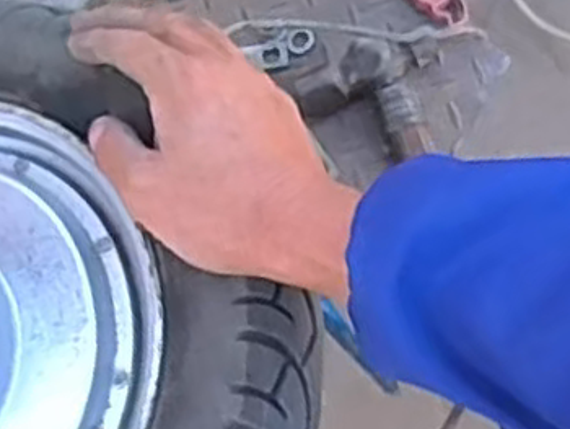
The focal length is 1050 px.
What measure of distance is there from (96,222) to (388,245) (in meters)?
0.204

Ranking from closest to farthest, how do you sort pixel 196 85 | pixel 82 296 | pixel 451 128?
1. pixel 196 85
2. pixel 82 296
3. pixel 451 128

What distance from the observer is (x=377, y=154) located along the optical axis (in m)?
0.874

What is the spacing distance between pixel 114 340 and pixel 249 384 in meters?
0.084

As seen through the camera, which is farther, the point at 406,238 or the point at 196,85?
the point at 196,85

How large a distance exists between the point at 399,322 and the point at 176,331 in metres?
0.133

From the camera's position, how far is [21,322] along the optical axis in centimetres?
53.8

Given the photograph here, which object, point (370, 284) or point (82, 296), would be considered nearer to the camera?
point (370, 284)

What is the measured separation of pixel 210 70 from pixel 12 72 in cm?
14.4

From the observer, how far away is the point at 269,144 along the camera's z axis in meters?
0.475

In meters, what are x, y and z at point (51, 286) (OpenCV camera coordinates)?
(-0.114, 0.034, 0.540)

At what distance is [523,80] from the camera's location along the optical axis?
1709 millimetres

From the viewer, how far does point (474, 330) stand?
15.74 inches

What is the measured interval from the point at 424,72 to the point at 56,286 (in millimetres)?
441

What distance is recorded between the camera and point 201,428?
19.26 inches

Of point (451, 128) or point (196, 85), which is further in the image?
point (451, 128)

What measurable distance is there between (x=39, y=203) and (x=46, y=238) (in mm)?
21

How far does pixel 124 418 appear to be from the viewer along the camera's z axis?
52.9 centimetres

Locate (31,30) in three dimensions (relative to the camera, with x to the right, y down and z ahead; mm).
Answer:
(-135, -99, 572)

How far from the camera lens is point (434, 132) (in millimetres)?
869

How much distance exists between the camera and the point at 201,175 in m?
0.462

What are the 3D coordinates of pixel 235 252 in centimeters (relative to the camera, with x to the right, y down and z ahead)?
(-2.1, 1.6, 47.0)

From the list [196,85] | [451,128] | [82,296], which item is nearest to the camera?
[196,85]
